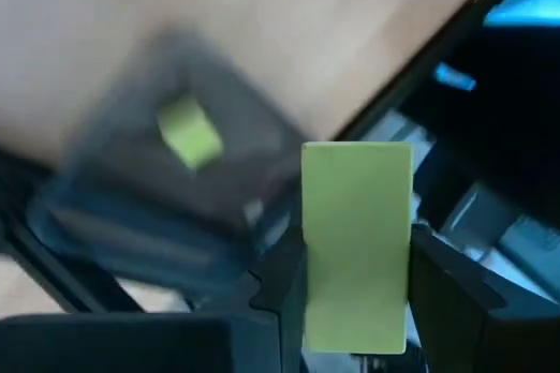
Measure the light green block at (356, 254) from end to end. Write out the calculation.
Physical size ≈ 5.9 cm
Endpoints: (356, 143), (356, 352)
Apparent size = 352 − 143 = 209 px
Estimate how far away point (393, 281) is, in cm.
9.2
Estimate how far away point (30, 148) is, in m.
0.217
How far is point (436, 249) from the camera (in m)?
0.086
